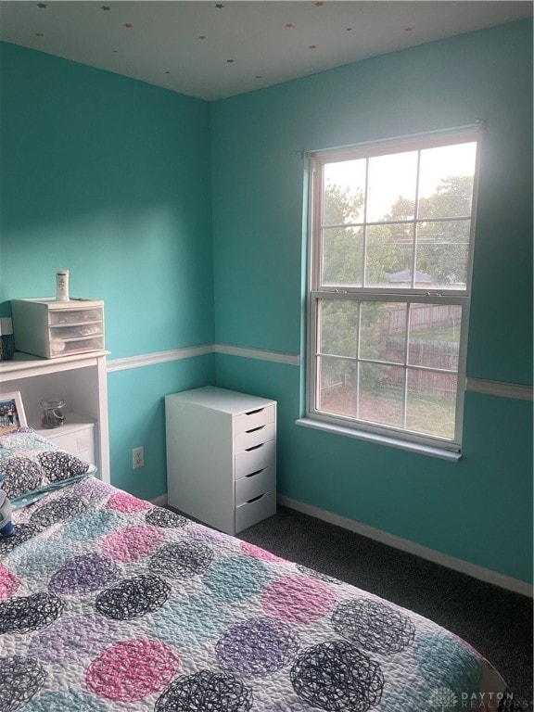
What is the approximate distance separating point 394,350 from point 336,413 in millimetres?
519

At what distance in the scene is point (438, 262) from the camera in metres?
2.56

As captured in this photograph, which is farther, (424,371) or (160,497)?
(160,497)

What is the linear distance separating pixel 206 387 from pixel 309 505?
95 centimetres

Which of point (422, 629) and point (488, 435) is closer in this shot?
point (422, 629)

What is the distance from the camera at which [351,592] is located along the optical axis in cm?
146

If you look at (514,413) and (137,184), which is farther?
(137,184)

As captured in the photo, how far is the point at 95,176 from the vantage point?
8.95ft

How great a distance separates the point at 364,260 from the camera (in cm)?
281

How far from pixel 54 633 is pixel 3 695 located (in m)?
0.18

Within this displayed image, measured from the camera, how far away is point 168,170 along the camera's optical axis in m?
3.04

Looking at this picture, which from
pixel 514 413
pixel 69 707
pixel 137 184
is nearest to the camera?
pixel 69 707

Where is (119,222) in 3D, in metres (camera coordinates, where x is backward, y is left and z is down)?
(-2.85, 0.77, -0.69)

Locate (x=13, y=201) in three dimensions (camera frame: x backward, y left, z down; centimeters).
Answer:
(-243, 112, -68)

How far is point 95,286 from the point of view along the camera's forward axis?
2.79 meters

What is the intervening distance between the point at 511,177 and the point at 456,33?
65 cm

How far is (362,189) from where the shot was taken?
110 inches

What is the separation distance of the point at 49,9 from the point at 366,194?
5.15 ft

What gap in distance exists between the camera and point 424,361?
2662 millimetres

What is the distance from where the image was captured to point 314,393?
3105mm

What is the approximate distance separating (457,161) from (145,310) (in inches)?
68.7

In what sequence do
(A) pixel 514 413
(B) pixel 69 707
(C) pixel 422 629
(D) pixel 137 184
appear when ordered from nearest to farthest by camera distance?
(B) pixel 69 707, (C) pixel 422 629, (A) pixel 514 413, (D) pixel 137 184

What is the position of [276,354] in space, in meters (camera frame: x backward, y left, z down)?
(-3.16, -0.06, -0.01)
